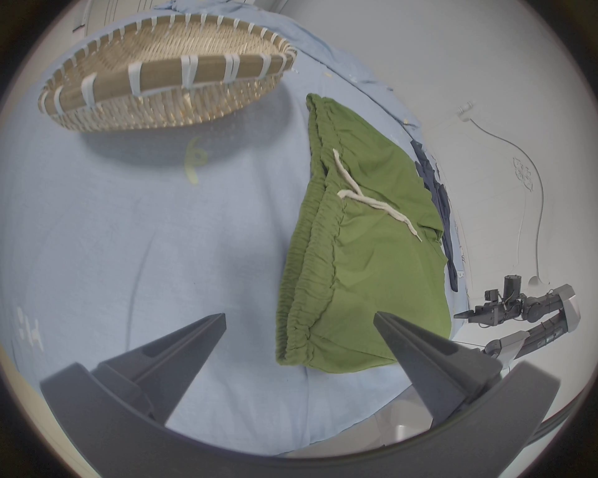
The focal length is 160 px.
nearest to cam (the surface at (x=397, y=160)|the surface at (x=219, y=166)) - the surface at (x=219, y=166)
the surface at (x=234, y=211) depth from viewpoint - 13 cm
range the surface at (x=232, y=175) to the surface at (x=333, y=220) - 10 cm
